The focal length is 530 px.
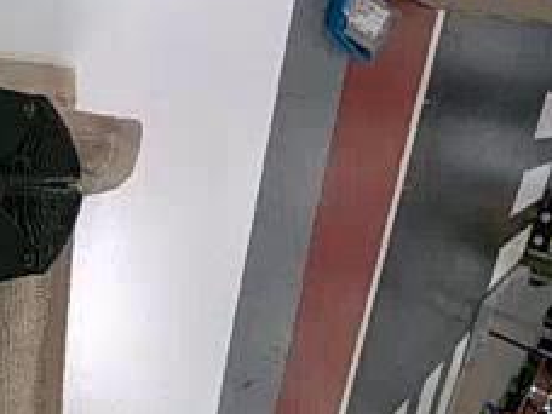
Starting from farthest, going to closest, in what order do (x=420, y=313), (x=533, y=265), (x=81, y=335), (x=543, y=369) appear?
(x=543, y=369) → (x=533, y=265) → (x=420, y=313) → (x=81, y=335)

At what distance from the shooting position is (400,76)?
8.541 ft

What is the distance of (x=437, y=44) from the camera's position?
2866 mm

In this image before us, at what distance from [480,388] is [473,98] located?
5588mm

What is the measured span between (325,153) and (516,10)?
1.017 m

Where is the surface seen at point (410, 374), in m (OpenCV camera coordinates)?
(1.158, 1.441, 4.640)

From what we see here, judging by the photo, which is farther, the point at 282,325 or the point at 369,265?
the point at 369,265

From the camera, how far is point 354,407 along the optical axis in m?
3.671

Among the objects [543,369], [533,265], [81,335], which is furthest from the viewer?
[543,369]

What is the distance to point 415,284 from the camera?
392.7 cm

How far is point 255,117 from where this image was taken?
0.451 metres

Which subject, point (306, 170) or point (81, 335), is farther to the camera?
point (306, 170)

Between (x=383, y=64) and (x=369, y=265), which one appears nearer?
(x=383, y=64)

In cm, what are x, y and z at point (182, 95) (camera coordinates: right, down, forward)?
(-6.8, -8.2, 37.8)

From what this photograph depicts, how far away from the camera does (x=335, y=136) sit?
7.403ft

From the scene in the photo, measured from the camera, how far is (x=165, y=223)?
0.407 metres

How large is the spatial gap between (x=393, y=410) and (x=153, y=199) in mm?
4627

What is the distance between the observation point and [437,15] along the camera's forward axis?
274.0 centimetres

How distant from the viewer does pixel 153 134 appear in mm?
369

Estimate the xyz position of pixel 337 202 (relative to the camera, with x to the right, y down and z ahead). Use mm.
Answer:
(285, -26, 2465)

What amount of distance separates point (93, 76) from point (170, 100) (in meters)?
0.066

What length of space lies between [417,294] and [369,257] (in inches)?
49.68

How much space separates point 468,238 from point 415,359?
119.2 cm
